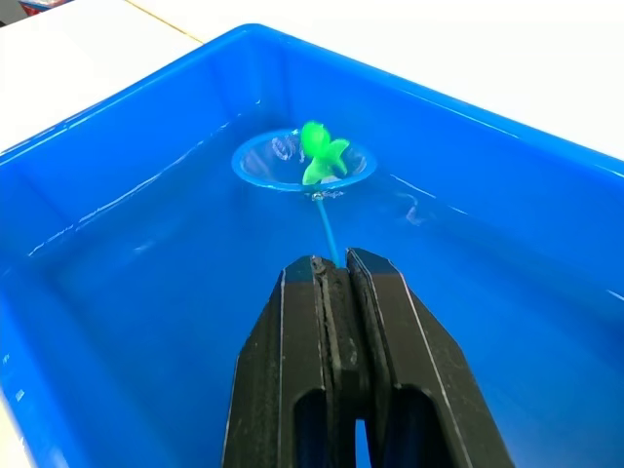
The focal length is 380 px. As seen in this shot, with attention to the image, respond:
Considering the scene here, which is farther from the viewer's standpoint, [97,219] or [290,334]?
[97,219]

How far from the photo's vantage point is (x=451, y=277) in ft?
0.56

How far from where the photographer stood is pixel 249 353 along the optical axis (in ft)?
0.20

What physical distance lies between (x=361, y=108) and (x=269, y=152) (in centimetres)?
5.9

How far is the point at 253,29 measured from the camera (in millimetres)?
221

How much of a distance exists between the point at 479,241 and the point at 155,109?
0.614 ft

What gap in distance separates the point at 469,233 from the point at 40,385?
0.589 feet

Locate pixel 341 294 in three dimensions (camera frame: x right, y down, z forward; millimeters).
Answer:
(5, 12, 72)

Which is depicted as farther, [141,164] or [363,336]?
[141,164]

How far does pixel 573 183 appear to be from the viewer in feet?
0.47

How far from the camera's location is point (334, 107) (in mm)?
206

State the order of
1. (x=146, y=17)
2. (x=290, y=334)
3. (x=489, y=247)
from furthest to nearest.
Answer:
(x=146, y=17), (x=489, y=247), (x=290, y=334)

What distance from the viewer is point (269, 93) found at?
0.24 metres

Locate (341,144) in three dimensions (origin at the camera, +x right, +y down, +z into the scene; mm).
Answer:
(15, -47, 208)

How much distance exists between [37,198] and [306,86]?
15.5 centimetres

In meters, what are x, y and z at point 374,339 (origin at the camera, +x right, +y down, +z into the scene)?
(0.010, 0.018, 0.063)

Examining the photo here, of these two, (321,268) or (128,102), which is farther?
(128,102)

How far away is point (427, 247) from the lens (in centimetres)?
18.2

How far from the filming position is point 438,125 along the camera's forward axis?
17.1 centimetres

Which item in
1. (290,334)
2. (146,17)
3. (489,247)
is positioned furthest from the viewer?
(146,17)

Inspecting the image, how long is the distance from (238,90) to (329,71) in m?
0.07

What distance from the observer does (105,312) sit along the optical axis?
0.601 feet
